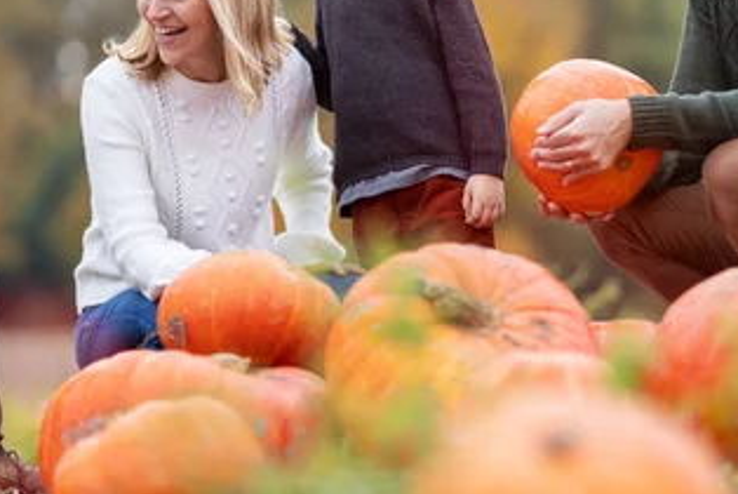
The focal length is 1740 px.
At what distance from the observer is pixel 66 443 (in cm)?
375

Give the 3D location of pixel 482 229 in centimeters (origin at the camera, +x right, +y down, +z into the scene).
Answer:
(33, -5, 506)

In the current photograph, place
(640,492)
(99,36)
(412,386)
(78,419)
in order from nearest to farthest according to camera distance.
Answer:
(640,492)
(412,386)
(78,419)
(99,36)

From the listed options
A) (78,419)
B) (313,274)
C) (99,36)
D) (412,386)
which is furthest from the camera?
(99,36)

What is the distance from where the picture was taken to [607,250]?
5586 millimetres

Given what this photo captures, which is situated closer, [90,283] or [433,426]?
[433,426]

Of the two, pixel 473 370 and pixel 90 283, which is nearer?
pixel 473 370

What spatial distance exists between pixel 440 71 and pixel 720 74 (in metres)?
0.90

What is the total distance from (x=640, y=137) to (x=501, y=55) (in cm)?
1926

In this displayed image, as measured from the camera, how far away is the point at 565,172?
4836 millimetres

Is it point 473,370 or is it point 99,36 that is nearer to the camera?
point 473,370

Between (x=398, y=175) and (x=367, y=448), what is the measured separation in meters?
2.05

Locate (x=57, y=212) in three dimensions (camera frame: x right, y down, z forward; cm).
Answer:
(-521, -57, 2896)

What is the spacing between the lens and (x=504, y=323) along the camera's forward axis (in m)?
3.48

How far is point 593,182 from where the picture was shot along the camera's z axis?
16.1ft

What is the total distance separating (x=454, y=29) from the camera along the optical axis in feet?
16.6

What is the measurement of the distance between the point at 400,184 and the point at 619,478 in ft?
9.42

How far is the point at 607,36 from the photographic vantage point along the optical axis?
29261mm

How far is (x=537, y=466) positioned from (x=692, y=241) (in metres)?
3.10

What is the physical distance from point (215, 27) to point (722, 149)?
1.48m

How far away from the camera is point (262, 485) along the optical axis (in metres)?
2.21

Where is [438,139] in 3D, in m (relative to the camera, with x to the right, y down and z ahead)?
(0.20, -0.31, 5.04)

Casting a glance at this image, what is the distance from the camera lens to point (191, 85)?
5.05m
